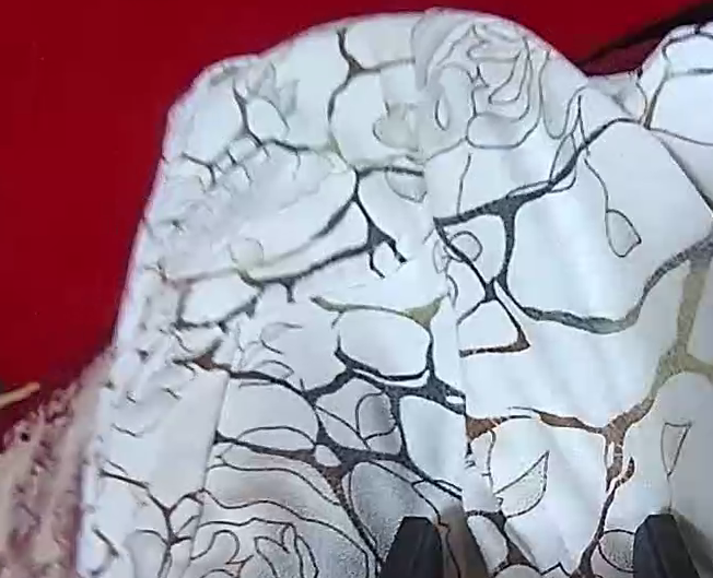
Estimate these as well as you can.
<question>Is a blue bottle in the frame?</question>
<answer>Nope.</answer>
<question>Quick check: how far is the white patterned garment at (522, 267) from the spot at pixel (196, 565)? Reply in plain English.</question>
<answer>My estimate is 0.077 meters.</answer>
